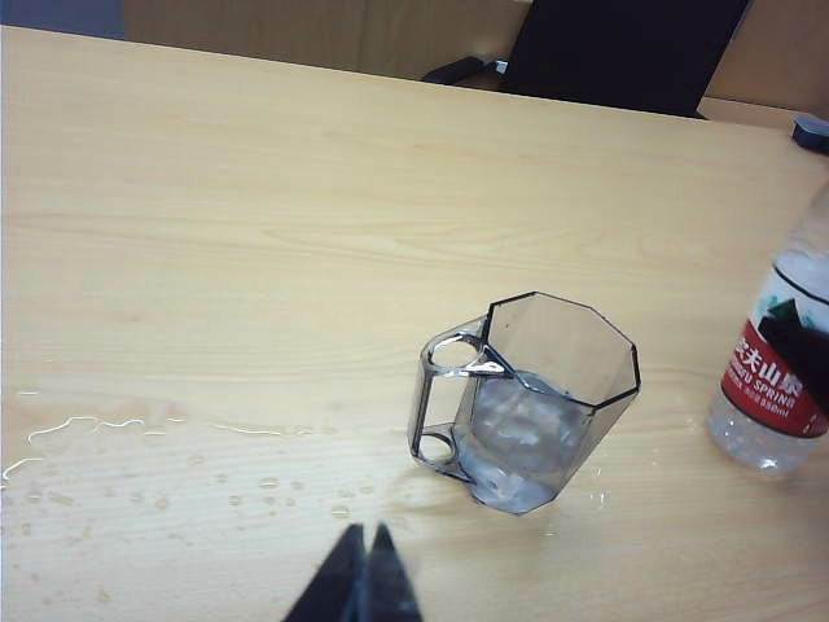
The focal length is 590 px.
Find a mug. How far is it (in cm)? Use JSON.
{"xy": [531, 402], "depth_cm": 26.2}
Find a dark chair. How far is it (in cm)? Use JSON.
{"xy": [622, 52], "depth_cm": 137.1}
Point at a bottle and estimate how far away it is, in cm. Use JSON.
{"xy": [771, 389], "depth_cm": 35.8}
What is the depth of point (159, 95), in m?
0.624
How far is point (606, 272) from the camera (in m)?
0.541
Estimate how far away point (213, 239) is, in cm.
45.7
